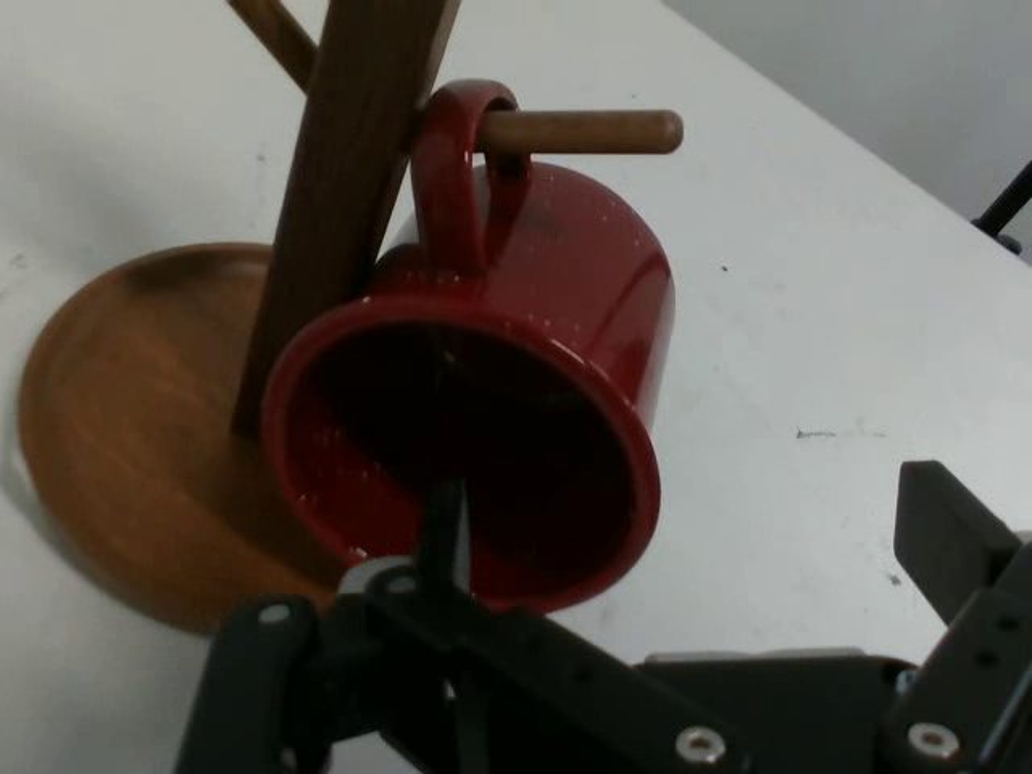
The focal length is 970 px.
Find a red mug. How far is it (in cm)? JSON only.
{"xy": [495, 358], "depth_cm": 30.5}
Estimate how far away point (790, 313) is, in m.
0.501
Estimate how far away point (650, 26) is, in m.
0.652
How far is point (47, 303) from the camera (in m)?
0.336
